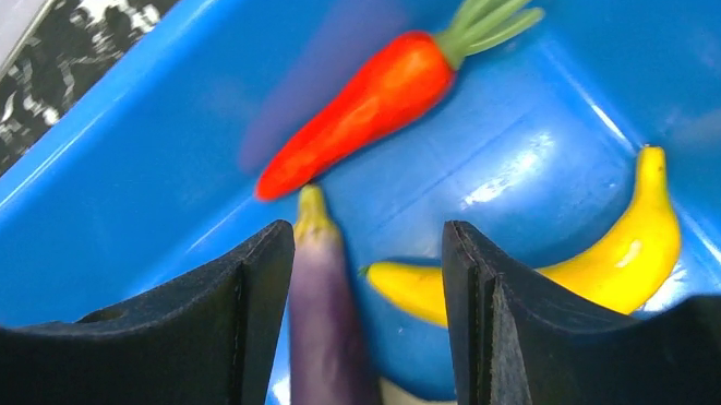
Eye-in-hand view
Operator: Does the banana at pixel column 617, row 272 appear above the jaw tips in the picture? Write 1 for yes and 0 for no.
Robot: 0.
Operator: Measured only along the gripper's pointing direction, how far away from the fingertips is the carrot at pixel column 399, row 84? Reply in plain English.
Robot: Still 10.9 centimetres.
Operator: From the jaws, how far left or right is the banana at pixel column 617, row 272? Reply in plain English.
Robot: 11.0 centimetres to the right, approximately.
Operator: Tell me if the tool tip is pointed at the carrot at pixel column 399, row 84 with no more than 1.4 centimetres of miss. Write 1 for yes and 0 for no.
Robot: 0
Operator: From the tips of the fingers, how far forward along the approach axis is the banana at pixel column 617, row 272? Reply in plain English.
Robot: 1.7 centimetres in the pointing direction.
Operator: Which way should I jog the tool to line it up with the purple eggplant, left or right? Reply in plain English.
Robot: Looks like left.
